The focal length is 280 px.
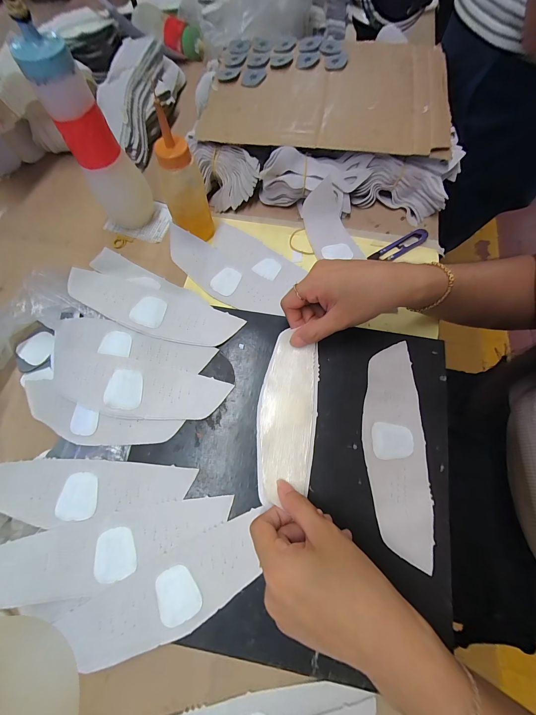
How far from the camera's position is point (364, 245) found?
37.5cm

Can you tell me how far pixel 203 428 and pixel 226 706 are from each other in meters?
0.214

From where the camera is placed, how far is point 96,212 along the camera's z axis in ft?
1.285

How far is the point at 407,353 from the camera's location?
29.5 cm

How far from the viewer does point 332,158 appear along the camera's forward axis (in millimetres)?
365

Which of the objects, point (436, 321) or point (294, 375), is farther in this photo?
point (436, 321)

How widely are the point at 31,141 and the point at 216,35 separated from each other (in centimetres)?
35.7

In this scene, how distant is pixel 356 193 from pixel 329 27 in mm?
381

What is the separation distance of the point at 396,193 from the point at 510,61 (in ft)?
0.588

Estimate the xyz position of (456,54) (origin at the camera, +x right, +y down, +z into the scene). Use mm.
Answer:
(263, -422, 387)

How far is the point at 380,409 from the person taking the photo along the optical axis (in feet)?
0.901

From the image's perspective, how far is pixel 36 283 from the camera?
293mm

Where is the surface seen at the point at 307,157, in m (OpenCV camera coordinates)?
(0.051, -0.259, 0.360)

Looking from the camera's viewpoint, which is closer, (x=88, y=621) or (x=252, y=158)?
(x=88, y=621)

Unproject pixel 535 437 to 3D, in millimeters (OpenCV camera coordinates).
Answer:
(217, 65, 226)

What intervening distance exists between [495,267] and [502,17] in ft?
0.951

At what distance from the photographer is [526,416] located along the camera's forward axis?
235 mm

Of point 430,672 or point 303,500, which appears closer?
point 430,672

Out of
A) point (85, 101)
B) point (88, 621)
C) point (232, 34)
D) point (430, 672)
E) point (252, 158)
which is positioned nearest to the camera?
point (430, 672)

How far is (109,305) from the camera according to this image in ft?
0.981

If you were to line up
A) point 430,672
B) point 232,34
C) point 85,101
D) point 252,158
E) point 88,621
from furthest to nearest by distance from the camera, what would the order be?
point 232,34, point 252,158, point 85,101, point 88,621, point 430,672

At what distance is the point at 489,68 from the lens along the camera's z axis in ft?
1.133

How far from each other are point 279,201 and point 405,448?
34.8cm
